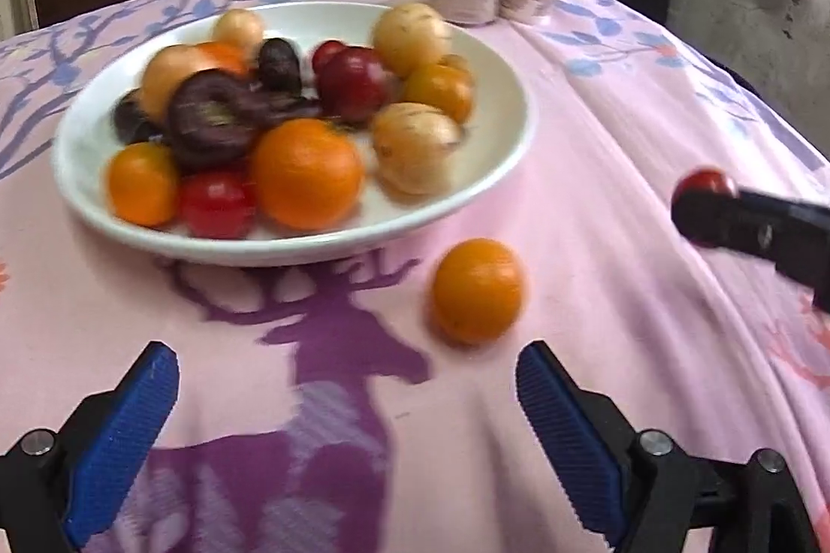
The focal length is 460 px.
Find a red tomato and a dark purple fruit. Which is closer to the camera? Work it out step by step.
Red tomato: at (217, 206), depth ≈ 17.3 cm
Dark purple fruit: at (279, 74), depth ≈ 23.8 cm
Comparison: 17.3 < 23.8
Answer: red tomato
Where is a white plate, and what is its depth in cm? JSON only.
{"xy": [501, 128], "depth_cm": 22.1}
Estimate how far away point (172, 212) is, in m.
0.181
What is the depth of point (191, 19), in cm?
39.4
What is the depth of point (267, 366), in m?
0.158
